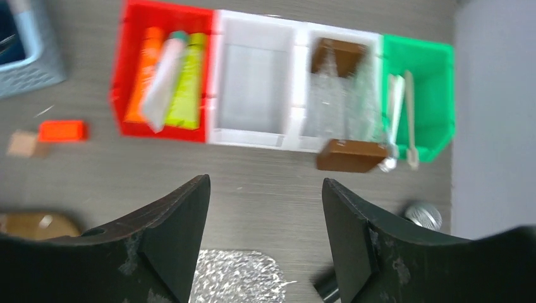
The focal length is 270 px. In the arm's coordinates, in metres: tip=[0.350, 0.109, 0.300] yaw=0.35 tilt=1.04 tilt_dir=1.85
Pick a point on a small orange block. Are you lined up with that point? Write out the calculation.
Small orange block: pixel (67, 130)
Going straight down, the gripper lands at: (243, 190)
Gap right in the picture ≈ -0.248 m
Gap up in the picture ≈ 0.080 m
Picture right, in the arm's axes = (cos(yaw), sin(yaw)) = (cos(0.35), sin(0.35)) = (0.939, 0.343)
Picture up, in the arm's axes = (-sin(yaw), cos(yaw)) = (-0.343, 0.939)
Move = gap right × picture right + gap up × picture up = -0.248 × (0.939, 0.343) + 0.080 × (-0.343, 0.939) = (-0.260, -0.010) m
Goal = tip + move = (0.350, 0.109) + (-0.260, -0.010) = (0.090, 0.099) m
Length of the move = √((-0.260)² + (-0.010)²) = 0.260 m
Lined up (within 0.02 m)? 0.260 ≥ 0.02, so no
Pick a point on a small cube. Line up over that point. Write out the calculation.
Small cube: pixel (26, 148)
Going straight down, the gripper lands at: (243, 190)
Gap right in the picture ≈ -0.293 m
Gap up in the picture ≈ 0.054 m
Picture right, in the arm's axes = (cos(yaw), sin(yaw)) = (cos(0.35), sin(0.35)) = (0.939, 0.343)
Picture up, in the arm's axes = (-sin(yaw), cos(yaw)) = (-0.343, 0.939)
Move = gap right × picture right + gap up × picture up = -0.293 × (0.939, 0.343) + 0.054 × (-0.343, 0.939) = (-0.294, -0.050) m
Goal = tip + move = (0.350, 0.109) + (-0.294, -0.050) = (0.056, 0.059) m
Length of the move = √((-0.294)² + (-0.050)²) = 0.298 m
Lined up before the move (within 0.02 m)? 0.298 ≥ 0.02, so no
